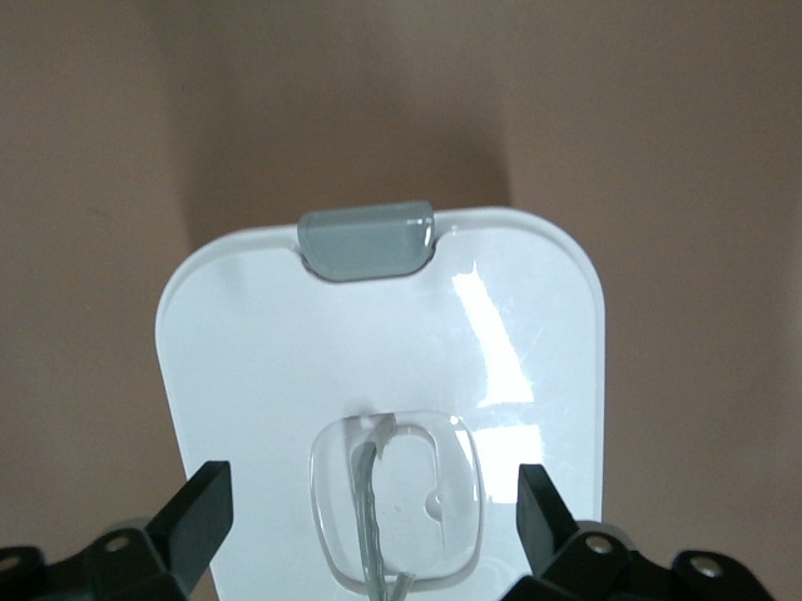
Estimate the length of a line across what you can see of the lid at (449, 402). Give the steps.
Real span ≈ 23.3 cm
Endpoints: (170, 404), (602, 401)
Apparent span = √((602 − 170)² + (404 − 401)²) = 432 px
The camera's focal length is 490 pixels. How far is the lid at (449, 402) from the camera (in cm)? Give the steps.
Distance from the camera = focal length × real span ÷ apparent span = 490 × 23.3 ÷ 432 = 26.4 cm
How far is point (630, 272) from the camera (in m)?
0.401
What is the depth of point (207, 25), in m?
0.346
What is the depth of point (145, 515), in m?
0.456
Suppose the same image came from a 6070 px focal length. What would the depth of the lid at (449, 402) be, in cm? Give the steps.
Distance from the camera = focal length × real span ÷ apparent span = 6070 × 23.3 ÷ 432 = 327.4 cm
